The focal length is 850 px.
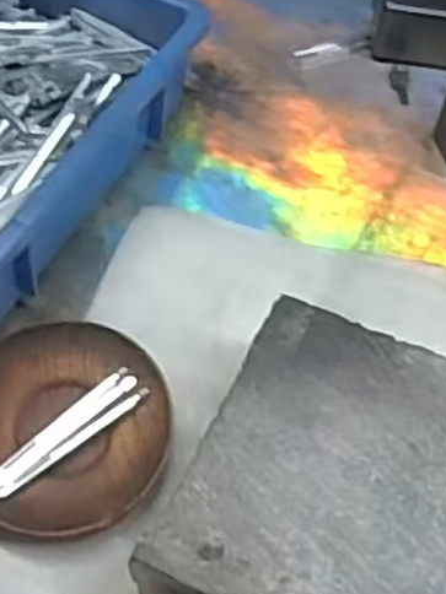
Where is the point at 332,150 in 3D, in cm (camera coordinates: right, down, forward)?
(7.5, -10.1, 58.3)

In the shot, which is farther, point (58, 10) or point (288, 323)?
point (58, 10)

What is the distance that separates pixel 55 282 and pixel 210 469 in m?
0.174

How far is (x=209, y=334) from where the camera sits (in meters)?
0.491

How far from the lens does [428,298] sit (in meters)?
0.509

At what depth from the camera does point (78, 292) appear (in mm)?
503

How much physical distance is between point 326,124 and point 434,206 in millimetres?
98

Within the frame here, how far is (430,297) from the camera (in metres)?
0.510

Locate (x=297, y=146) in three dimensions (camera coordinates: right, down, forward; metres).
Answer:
(0.051, -0.103, 0.583)

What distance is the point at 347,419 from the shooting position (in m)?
0.403

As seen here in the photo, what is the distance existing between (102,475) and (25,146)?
0.216m

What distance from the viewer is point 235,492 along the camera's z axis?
38.1 centimetres

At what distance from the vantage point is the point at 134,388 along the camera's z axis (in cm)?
45.8

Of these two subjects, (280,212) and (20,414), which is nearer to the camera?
(20,414)

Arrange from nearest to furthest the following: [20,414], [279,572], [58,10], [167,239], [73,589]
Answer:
[279,572] < [73,589] < [20,414] < [167,239] < [58,10]

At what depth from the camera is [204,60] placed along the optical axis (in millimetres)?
633

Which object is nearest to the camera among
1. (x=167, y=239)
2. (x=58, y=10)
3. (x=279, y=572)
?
(x=279, y=572)

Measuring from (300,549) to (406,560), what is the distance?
4.4 cm

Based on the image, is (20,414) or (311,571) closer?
(311,571)

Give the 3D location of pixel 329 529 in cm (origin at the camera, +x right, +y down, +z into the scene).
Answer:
(4.5, 9.8, 37.6)

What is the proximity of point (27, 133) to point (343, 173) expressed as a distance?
20.9 centimetres

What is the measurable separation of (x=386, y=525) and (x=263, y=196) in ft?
0.796

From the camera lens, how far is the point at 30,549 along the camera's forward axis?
0.414 m
